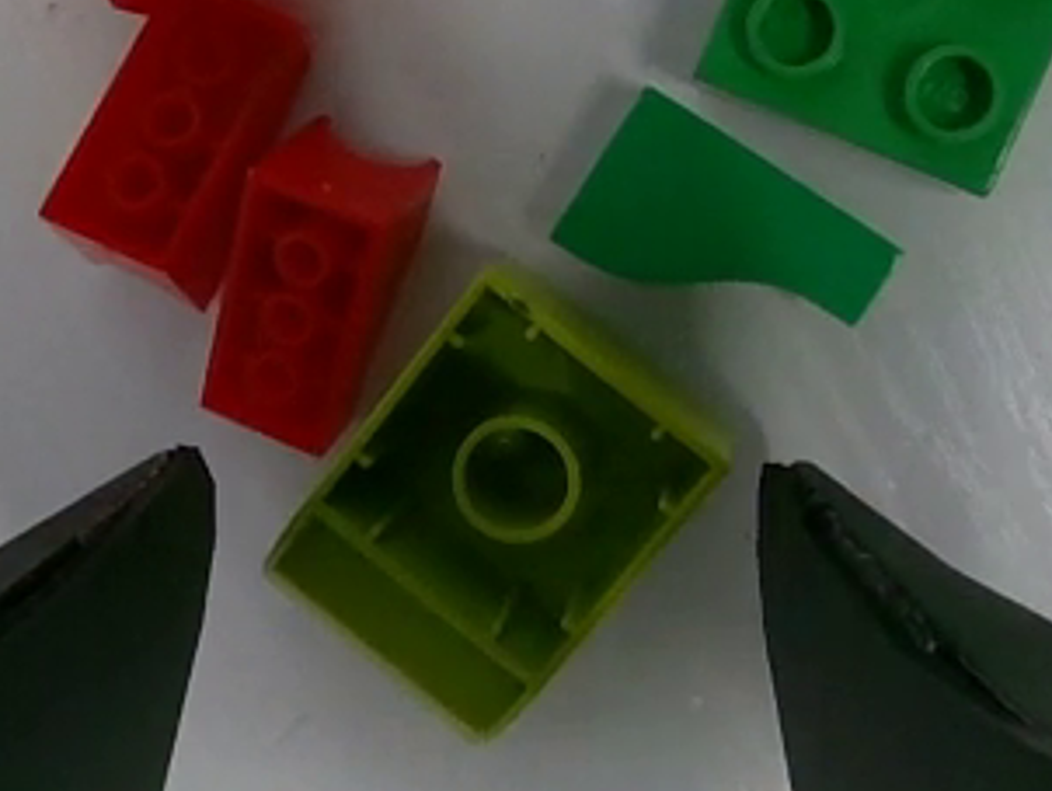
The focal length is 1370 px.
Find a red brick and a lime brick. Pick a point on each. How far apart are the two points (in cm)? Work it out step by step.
Red brick: pixel (322, 287), depth ≈ 14.6 cm
Lime brick: pixel (513, 468), depth ≈ 14.3 cm
Offset across the image ≈ 2.8 cm
Depth offset = 14.6 - 14.3 = 0.3 cm
Straight-line distance = √(offset across the image² + depth offset²) = √(2.8² + 0.3²) = 2.8 cm
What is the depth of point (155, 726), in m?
0.131
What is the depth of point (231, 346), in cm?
15.2
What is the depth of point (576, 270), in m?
0.156
